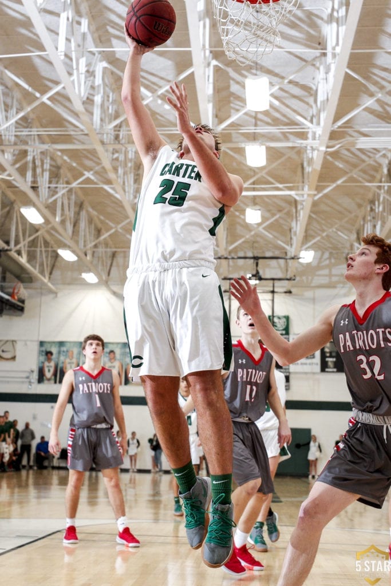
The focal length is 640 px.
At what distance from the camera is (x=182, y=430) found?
3.20m

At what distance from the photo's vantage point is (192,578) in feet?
17.9

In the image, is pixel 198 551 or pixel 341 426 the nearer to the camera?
pixel 198 551

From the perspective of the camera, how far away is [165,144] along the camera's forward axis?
3.54 m

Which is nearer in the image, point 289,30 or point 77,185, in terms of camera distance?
point 289,30

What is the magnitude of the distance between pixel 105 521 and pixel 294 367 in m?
15.4

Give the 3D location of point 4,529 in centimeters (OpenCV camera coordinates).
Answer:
(-229, 282, 766)

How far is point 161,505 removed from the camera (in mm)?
11258

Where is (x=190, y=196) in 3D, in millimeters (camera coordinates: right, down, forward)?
(-23, -484, 3195)

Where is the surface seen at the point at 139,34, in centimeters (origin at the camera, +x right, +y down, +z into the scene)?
(-30, -136, 337)

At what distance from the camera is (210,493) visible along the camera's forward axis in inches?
129

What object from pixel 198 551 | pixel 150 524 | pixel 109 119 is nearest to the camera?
pixel 198 551

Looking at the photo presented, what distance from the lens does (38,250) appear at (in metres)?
21.6

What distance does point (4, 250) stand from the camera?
19109 millimetres

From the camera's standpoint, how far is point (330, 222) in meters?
21.6

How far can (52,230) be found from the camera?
73.0 feet

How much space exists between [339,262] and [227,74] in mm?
11794

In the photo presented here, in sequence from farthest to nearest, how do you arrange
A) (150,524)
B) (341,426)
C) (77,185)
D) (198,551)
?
(341,426)
(77,185)
(150,524)
(198,551)

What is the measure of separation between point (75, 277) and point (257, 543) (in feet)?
61.3

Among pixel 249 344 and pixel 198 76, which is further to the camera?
pixel 198 76

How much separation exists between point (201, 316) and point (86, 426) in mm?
5021

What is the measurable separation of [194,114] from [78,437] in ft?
32.1

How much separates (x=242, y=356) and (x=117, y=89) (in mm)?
9525
